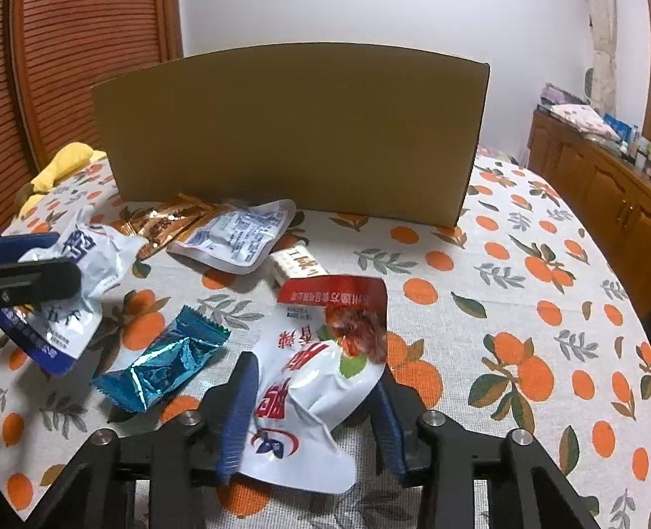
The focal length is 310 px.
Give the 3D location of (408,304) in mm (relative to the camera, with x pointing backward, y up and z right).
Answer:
(-157, -21, 44)

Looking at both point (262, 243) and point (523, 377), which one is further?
point (262, 243)

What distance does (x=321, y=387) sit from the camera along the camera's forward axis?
9.2cm

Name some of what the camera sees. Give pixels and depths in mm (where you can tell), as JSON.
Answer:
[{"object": "copper-coloured crinkled wrapper", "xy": [165, 224], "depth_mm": 192}, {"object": "small cream bar", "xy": [299, 266], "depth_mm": 155}, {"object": "red top band", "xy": [326, 290]}, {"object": "wooden sideboard", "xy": [626, 211]}, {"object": "shiny teal foil wrapper", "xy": [162, 365], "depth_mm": 107}]

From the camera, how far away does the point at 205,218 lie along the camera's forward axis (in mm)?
206

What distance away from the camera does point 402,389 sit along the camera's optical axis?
9.2cm

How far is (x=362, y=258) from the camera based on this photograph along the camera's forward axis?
185mm

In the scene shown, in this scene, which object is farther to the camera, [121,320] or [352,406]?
[121,320]

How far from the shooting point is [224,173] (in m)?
0.215

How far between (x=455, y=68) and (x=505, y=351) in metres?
0.156

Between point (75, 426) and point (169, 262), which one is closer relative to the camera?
point (75, 426)

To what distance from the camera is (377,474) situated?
0.298 ft

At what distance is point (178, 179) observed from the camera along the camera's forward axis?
0.737 feet

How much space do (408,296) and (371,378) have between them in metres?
0.076

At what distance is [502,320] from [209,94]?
22.8 centimetres

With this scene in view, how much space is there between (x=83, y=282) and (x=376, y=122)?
180 mm

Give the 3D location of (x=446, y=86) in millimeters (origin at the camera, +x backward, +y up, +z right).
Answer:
(-146, 104, 71)

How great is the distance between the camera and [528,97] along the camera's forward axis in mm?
1546
